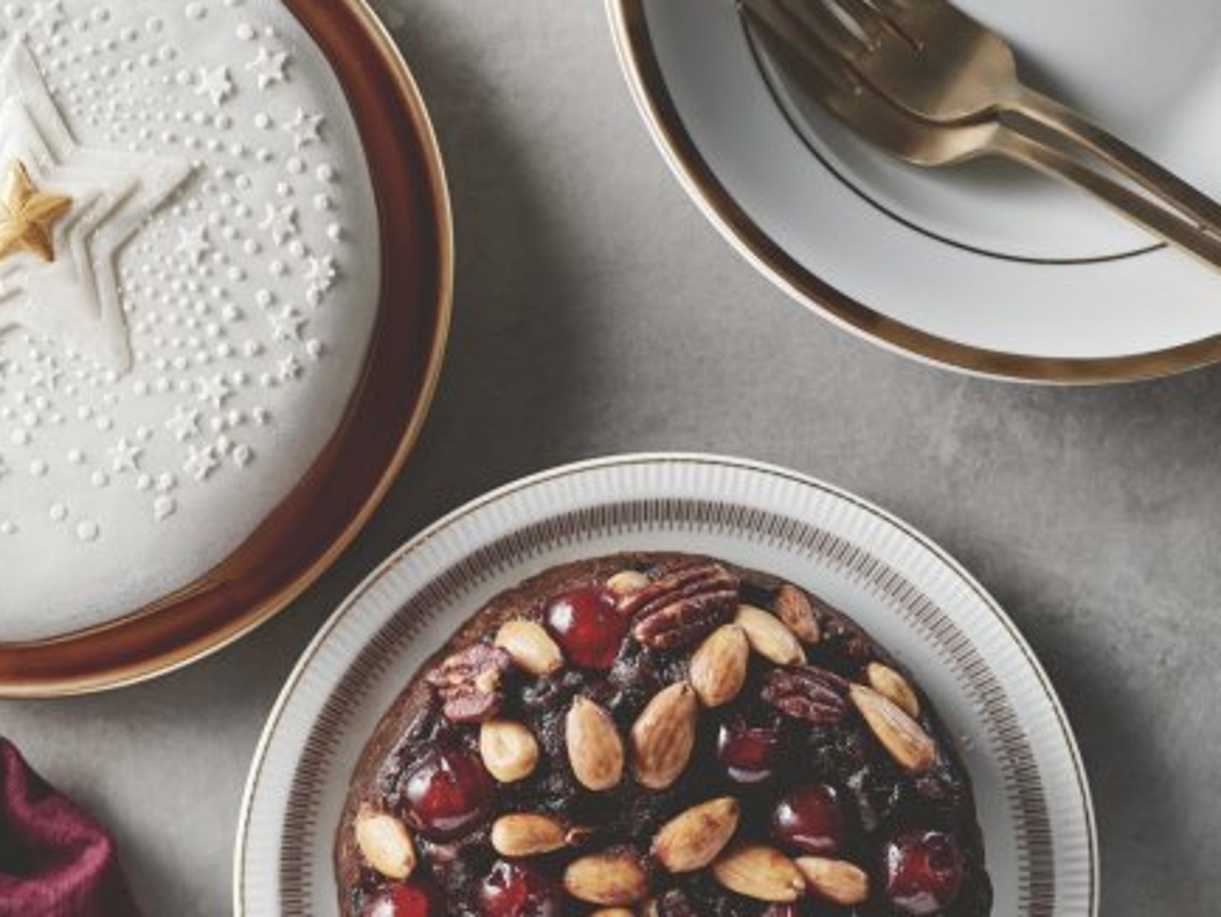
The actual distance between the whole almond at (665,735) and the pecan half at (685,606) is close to three centimetres.
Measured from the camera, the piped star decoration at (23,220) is sixty-two centimetres away.
